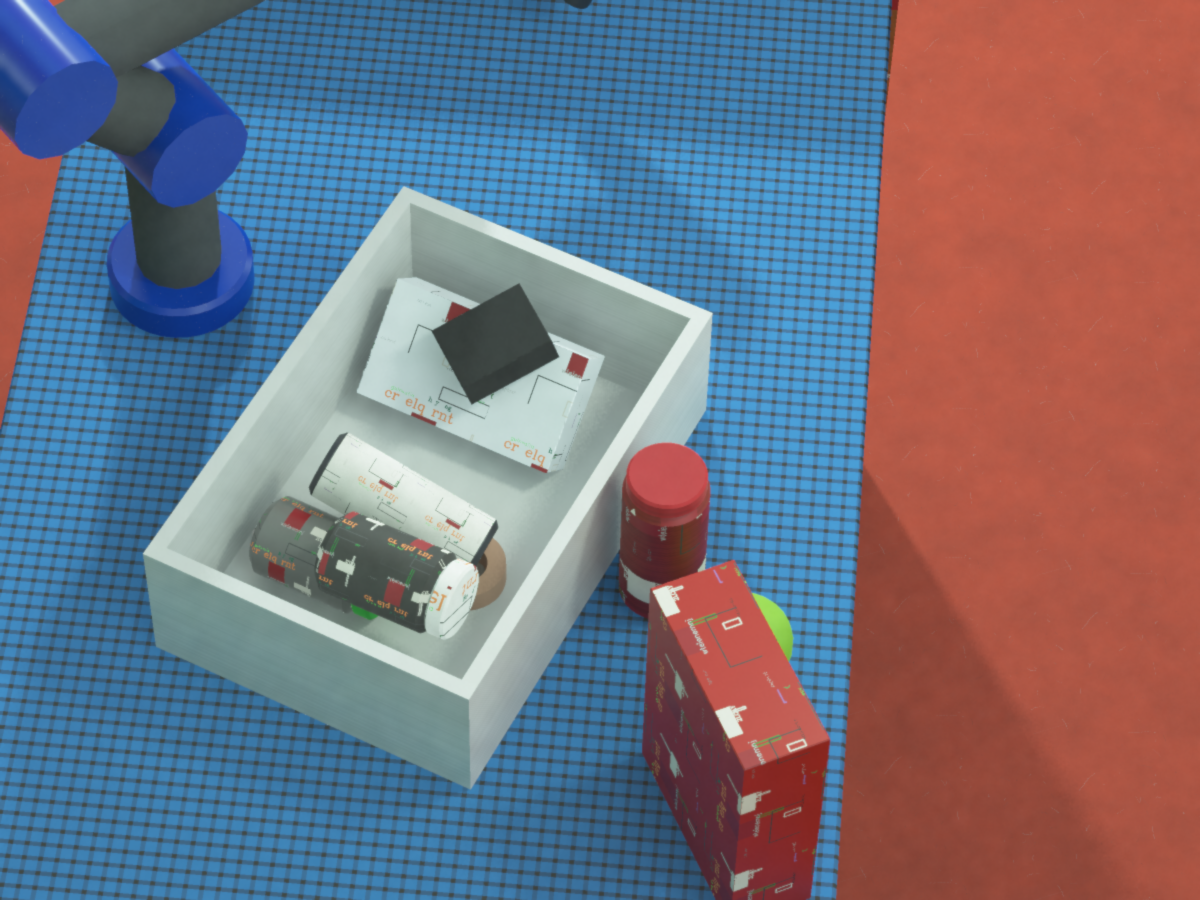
Estimate depth: the spot at (696,323).

2.83m.

the jar at (662,521) further than 4.9m from cam

No.

Report the depth value at the box at (437,397).

2.87m.

Let me know whether the can at (400,499) is farther from the camera than 1.2m.

Yes.

How far are the box at (437,397) and the can at (400,499) from each other?

0.13m.

